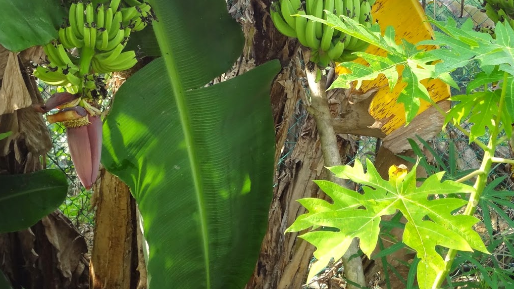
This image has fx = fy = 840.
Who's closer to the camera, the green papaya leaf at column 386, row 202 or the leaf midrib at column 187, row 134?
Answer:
The green papaya leaf is closest.
